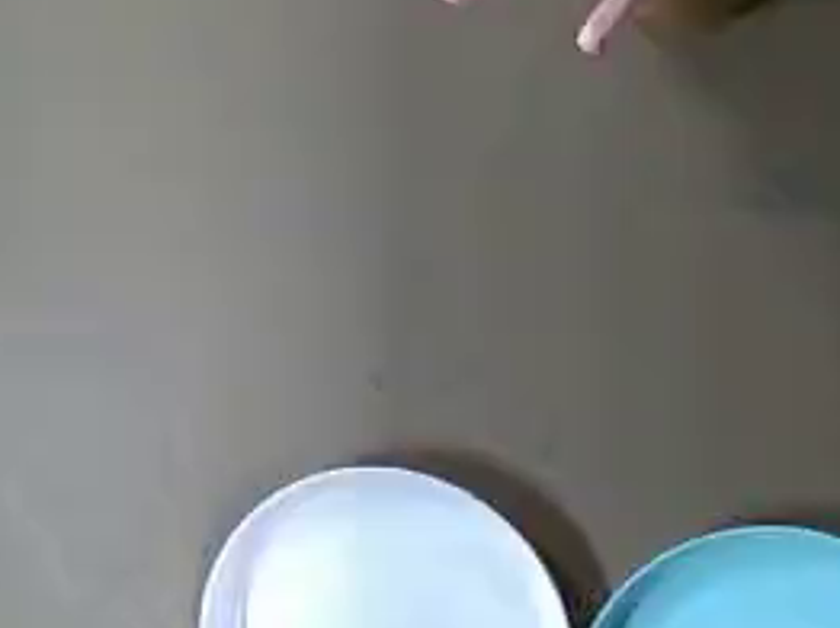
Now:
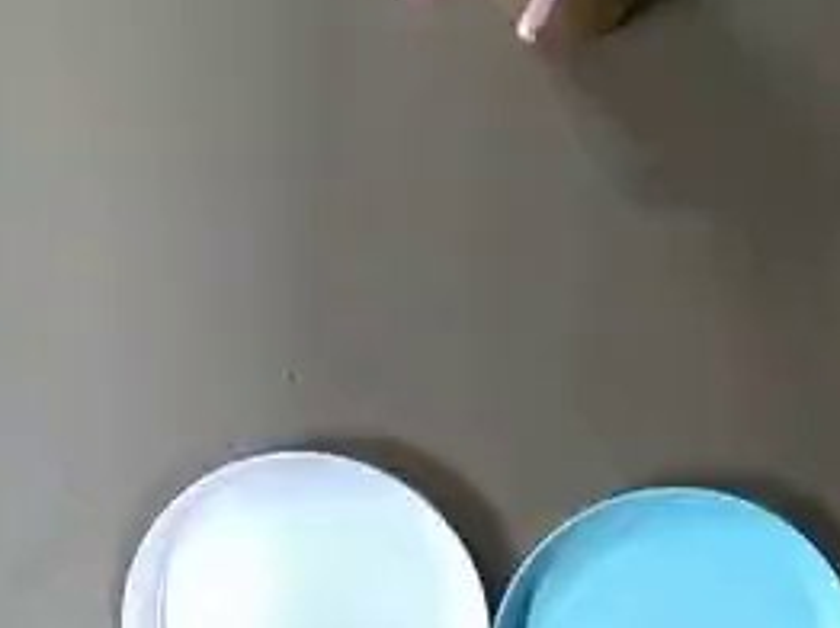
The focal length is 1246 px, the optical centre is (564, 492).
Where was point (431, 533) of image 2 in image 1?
[514, 560]
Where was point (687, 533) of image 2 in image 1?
[793, 575]
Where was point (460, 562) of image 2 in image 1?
[544, 592]
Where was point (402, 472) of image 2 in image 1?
[486, 493]
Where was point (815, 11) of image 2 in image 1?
out of view
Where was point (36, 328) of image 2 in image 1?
[125, 328]
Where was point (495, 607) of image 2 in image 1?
out of view
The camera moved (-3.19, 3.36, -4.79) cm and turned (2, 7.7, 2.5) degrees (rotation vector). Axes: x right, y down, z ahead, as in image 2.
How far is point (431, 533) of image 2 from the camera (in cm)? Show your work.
In image 1: (514, 560)
Lens distortion: small
Without the rotation = (514, 560) rotated by (-2, -7.7, -2.5) degrees = (348, 611)
Disparity in x = 348 − 431 = -83 px
Pixels from centre = 348 − 564 = -216 px
Depth = (focal length × move right − pixels from centre × move ahead) / disparity = (1246 × (-3.19) − (-216) × (-4.79)) / (-83) = (-3974.74 − 1034.64) / (-83) = -5009.38 / (-83) = 60.4 cm
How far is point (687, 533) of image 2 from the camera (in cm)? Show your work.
In image 1: (793, 575)
Lens distortion: small
Without the rotation = (793, 575) rotated by (-2, -7.7, -2.5) degrees = (628, 611)
Disparity in y = 611 − 533 = 78 px
Pixels from centre = 611 − 492 = 119 px
Depth = (focal length × move down − pixels from centre × move ahead) / disparity = (1246 × 3.36 − 119 × (-4.79)) / 78 = (4186.56 − (-570.01)) / 78 = 4756.57 / 78 = 61.0 cm
